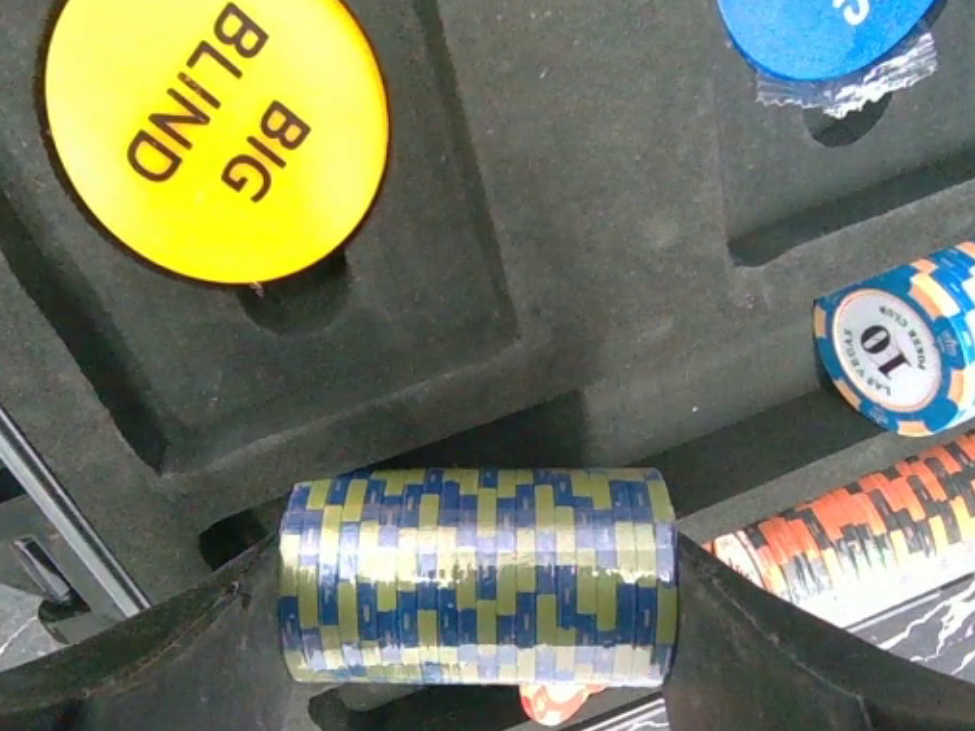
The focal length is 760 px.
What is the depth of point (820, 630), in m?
0.092
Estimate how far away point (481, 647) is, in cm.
12.5
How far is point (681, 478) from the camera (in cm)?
17.3
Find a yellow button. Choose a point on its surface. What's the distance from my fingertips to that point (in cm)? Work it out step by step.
Where the fingertips would meet: pixel (480, 542), depth ≈ 14.9 cm
Yellow button: pixel (220, 102), depth ≈ 11.1 cm
Ahead = object depth - fingertip depth = 11.1 - 14.9 = -3.8 cm
Right of the fingertips ≈ -3.8 cm
Down from the fingertips ≈ -7.0 cm
Distance = √(ahead² + right² + down²) = √((-3.8)² + (-3.8)² + (-7.0)²) = 8.8 cm
